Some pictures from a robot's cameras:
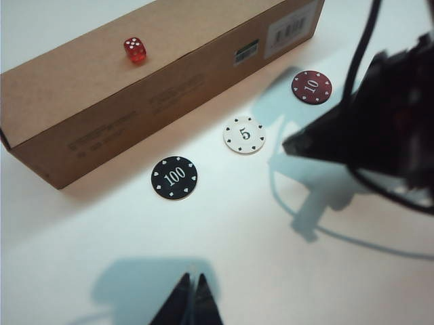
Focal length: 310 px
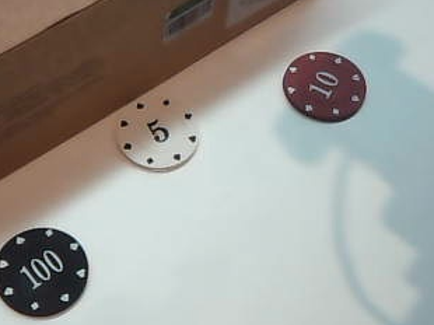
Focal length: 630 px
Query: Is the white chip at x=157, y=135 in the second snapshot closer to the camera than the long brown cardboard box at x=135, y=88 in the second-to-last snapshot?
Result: No
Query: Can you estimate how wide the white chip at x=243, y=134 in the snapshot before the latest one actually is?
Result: Approx. 3.8cm
